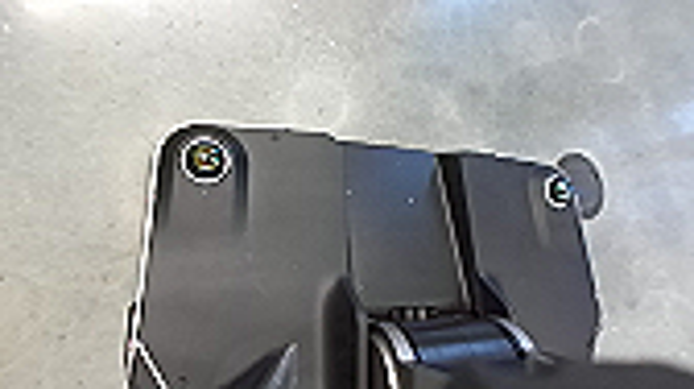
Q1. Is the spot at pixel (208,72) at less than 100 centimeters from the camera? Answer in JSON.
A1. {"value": true}

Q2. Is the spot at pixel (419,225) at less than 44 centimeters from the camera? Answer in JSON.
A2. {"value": false}

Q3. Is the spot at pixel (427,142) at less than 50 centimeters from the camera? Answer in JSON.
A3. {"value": false}

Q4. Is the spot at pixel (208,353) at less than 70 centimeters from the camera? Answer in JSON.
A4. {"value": true}

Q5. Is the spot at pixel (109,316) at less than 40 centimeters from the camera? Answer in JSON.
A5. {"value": false}

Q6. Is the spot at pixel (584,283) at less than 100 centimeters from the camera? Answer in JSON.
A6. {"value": true}

